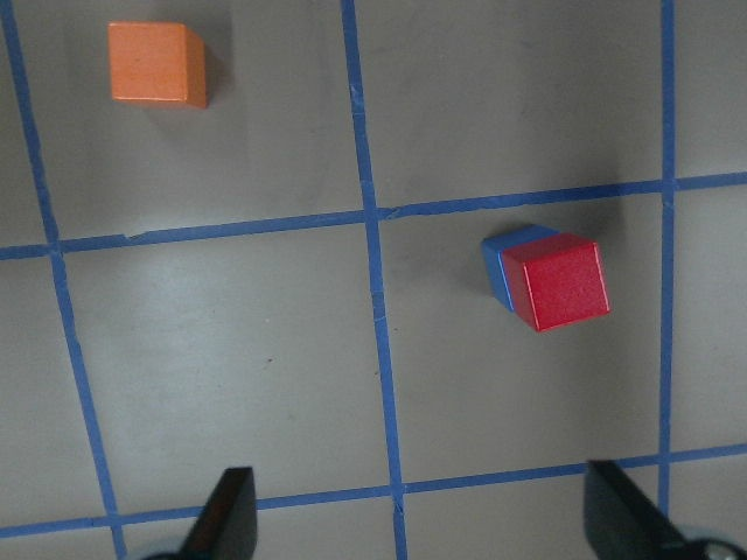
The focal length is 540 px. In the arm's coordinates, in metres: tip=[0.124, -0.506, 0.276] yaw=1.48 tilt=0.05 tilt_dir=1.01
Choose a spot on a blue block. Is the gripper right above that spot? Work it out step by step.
Blue block: at (500, 247)
Spot straight below the gripper: (375, 305)
Offset right in the image ≈ 0.089 m
Offset up in the image ≈ 0.047 m
Image right, in the arm's axes = (cos(yaw), sin(yaw)) = (cos(1.48), sin(1.48)) = (0.091, 0.996)
Image up, in the arm's axes = (-sin(yaw), cos(yaw)) = (-0.996, 0.091)
Move = offset right × image right + offset up × image up = 0.089 × (0.091, 0.996) + 0.047 × (-0.996, 0.091) = (-0.039, 0.093) m
New position = tip + move = (0.124, -0.506) + (-0.039, 0.093) = (0.085, -0.413) m
Distance to move = √((-0.039)² + 0.093²) = 0.101 m
Lined up (within 0.02 m)? 0.101 ≥ 0.02, so no
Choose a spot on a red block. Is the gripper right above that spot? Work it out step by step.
Red block: at (563, 280)
Spot straight below the gripper: (375, 305)
Offset right in the image ≈ 0.115 m
Offset up in the image ≈ 0.031 m
Image right, in the arm's axes = (cos(yaw), sin(yaw)) = (cos(1.48), sin(1.48)) = (0.091, 0.996)
Image up, in the arm's axes = (-sin(yaw), cos(yaw)) = (-0.996, 0.091)
Move = offset right × image right + offset up × image up = 0.115 × (0.091, 0.996) + 0.031 × (-0.996, 0.091) = (-0.020, 0.117) m
New position = tip + move = (0.124, -0.506) + (-0.020, 0.117) = (0.104, -0.389) m
Distance to move = √((-0.020)² + 0.117²) = 0.119 m
Lined up (within 0.02 m)? 0.119 ≥ 0.02, so no
